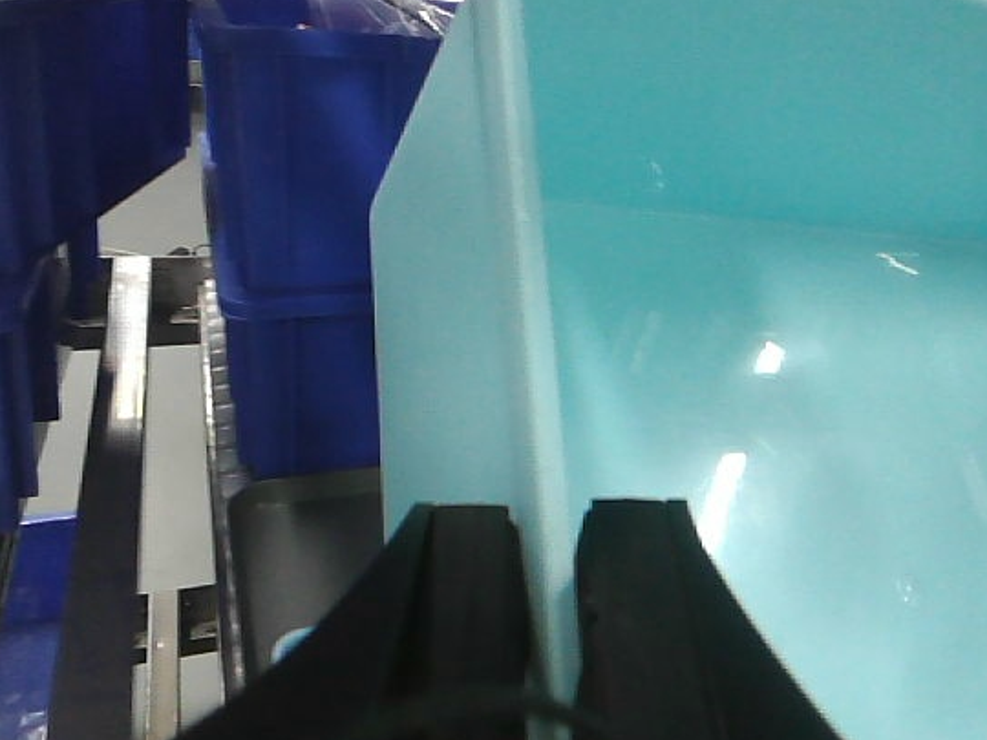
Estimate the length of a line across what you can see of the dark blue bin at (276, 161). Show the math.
Actual span ~ 17.1 cm
Edges: (241, 284), (315, 29)
Span in the image = sqrt((315 - 241)**2 + (284 - 29)**2) = 266 px
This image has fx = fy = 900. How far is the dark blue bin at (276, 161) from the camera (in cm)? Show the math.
Distance = focal length * actual span / span in the image = 900 * 17.1 / 266 = 57.9 cm
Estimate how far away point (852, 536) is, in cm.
24.5
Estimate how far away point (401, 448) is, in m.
0.214
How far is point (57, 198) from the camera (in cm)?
58.6
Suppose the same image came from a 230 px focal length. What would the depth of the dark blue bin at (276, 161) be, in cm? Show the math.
Distance = focal length * actual span / span in the image = 230 * 17.1 / 266 = 14.8 cm
